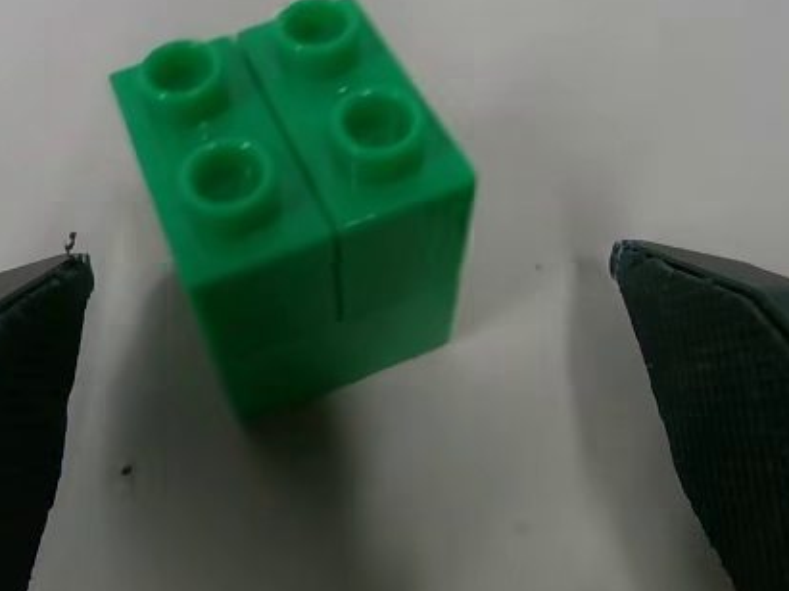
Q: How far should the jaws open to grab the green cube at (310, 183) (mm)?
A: roughly 32 mm
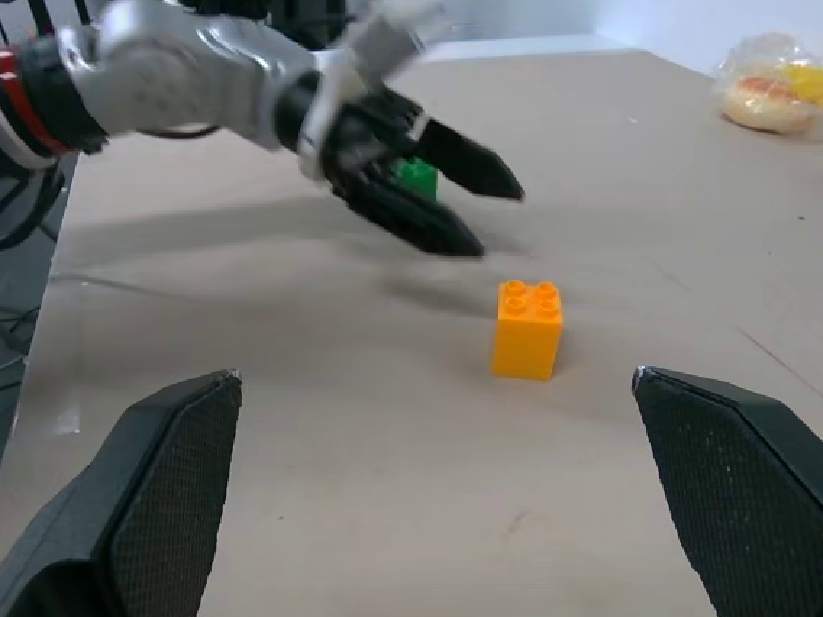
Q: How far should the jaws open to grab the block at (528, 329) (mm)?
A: roughly 31 mm
